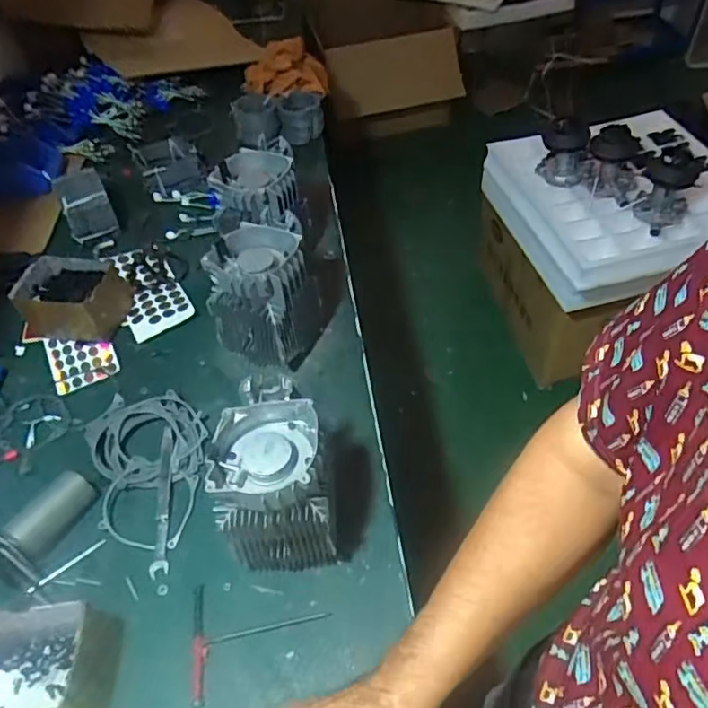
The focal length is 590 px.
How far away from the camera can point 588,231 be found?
1.29 m

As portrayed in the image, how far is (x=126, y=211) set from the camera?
1.18m

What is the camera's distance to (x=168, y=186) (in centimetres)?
121.5

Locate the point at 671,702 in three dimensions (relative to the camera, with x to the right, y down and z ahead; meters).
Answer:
(0.120, 0.131, 0.217)

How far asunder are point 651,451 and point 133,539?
27.12 inches

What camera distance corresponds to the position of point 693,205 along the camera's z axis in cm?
132.4

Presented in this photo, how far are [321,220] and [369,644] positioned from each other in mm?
867

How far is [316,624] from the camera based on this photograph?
71.3cm

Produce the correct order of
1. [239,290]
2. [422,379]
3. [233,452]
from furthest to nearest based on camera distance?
[422,379]
[239,290]
[233,452]

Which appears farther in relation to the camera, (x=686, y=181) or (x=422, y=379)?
(x=422, y=379)

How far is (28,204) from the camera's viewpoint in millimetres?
1298

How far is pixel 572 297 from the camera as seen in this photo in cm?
134.1

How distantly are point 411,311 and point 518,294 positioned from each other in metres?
0.65

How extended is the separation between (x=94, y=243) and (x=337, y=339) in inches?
20.58

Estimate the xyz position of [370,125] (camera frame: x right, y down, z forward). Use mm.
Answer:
(74, -976, 2485)

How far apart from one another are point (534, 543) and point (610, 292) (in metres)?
1.07

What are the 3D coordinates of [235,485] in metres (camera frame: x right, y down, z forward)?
(-0.124, 0.140, 0.642)

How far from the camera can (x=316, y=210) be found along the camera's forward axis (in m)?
1.28

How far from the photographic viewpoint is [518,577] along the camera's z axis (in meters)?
0.40

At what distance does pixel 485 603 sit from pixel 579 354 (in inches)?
54.92

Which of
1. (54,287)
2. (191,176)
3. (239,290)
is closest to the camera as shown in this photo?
(239,290)

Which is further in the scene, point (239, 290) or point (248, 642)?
point (239, 290)

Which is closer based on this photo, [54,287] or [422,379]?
[54,287]
